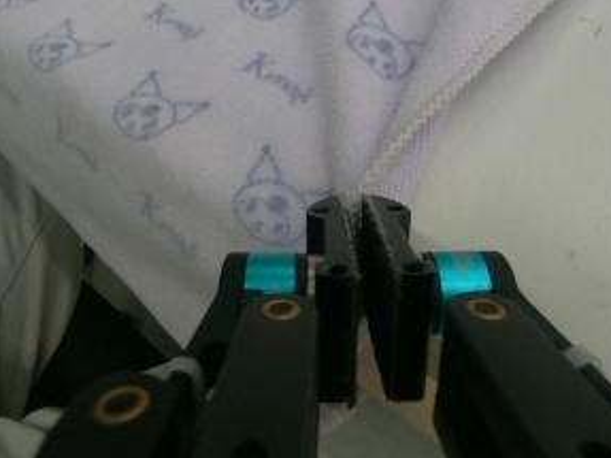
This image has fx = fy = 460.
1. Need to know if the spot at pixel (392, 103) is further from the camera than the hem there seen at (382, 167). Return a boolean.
true
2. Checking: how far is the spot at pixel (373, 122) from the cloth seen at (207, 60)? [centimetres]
6.4 centimeters
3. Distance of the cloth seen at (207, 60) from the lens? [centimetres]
14.6 centimeters
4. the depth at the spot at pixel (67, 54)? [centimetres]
16.2 centimeters
